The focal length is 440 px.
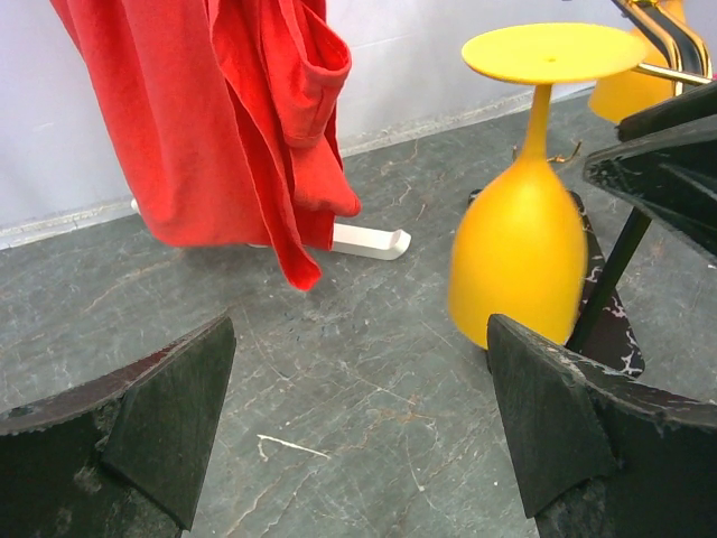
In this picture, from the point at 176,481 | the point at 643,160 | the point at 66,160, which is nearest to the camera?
the point at 176,481

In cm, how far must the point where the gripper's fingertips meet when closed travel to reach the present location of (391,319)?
31.7

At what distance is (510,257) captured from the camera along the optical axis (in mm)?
234

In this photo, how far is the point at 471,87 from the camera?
2.221 ft

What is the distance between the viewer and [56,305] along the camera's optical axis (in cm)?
49.9

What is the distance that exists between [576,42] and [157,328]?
0.454 metres

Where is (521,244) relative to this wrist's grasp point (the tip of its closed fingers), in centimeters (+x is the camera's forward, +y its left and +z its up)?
(8.0, -8.4, 3.1)

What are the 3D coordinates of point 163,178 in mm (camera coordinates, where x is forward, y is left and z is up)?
(396, 185, 82)

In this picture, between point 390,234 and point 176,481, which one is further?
point 390,234

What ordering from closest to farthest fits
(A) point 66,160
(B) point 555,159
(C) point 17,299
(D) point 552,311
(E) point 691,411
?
(E) point 691,411, (D) point 552,311, (C) point 17,299, (A) point 66,160, (B) point 555,159

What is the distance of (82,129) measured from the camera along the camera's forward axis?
20.60 inches

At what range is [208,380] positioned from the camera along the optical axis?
0.407ft

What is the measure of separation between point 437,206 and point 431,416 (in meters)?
0.286

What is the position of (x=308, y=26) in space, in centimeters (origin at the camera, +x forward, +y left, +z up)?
(25.8, 3.4, 14.4)

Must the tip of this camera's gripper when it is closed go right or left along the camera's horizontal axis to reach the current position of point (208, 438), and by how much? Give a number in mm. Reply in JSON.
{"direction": "left", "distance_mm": 42}

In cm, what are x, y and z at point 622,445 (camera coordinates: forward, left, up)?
(7.1, -4.2, -2.9)

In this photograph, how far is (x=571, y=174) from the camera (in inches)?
24.04

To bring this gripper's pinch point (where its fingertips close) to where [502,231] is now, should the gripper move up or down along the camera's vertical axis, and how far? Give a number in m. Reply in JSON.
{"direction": "up", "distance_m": 0.039}

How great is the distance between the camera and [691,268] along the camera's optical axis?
19.25 inches

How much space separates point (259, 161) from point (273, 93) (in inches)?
2.08

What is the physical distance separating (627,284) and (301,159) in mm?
388

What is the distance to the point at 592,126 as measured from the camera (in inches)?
27.12

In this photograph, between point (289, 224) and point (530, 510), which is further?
point (289, 224)

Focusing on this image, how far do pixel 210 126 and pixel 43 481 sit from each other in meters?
0.321

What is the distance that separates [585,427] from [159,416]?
0.088 meters

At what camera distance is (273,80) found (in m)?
0.255

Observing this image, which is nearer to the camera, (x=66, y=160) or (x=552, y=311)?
(x=552, y=311)
